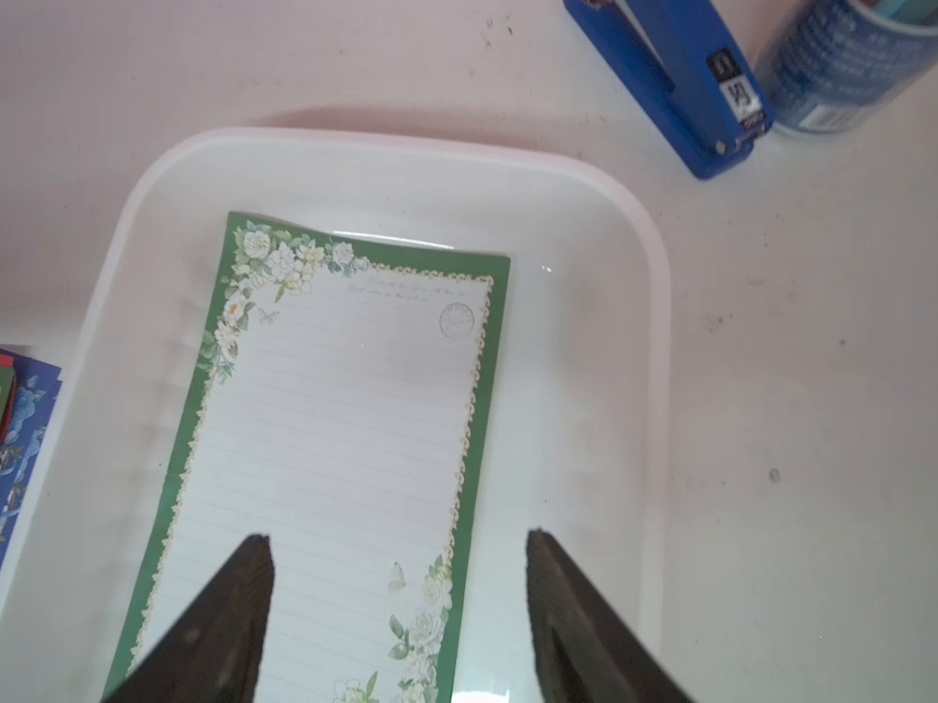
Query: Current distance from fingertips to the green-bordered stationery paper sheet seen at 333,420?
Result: 0.163 m
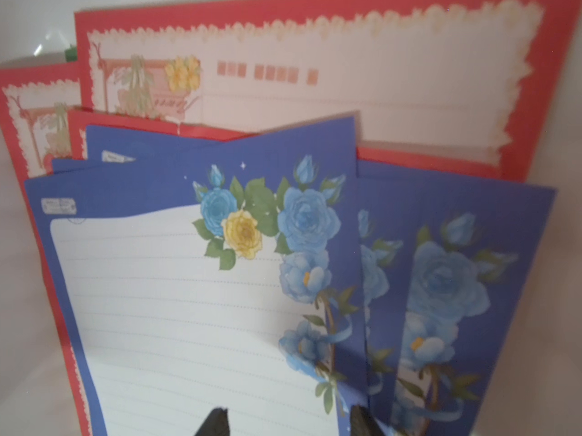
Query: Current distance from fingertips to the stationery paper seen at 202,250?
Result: 0.066 m
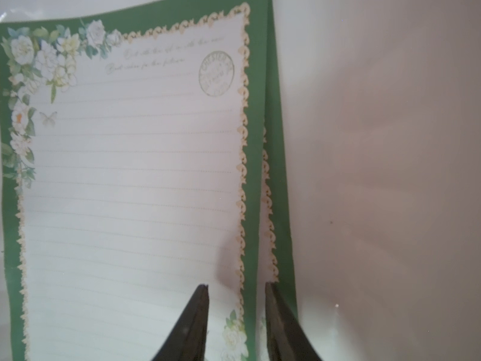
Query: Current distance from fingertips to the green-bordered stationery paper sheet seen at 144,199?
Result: 0.073 m
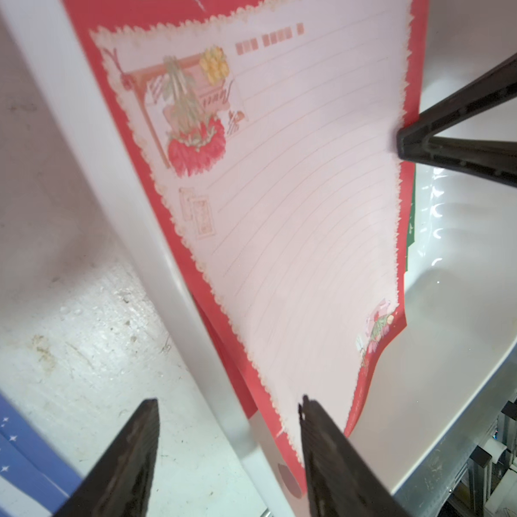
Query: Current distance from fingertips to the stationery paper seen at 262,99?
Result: 0.114 m
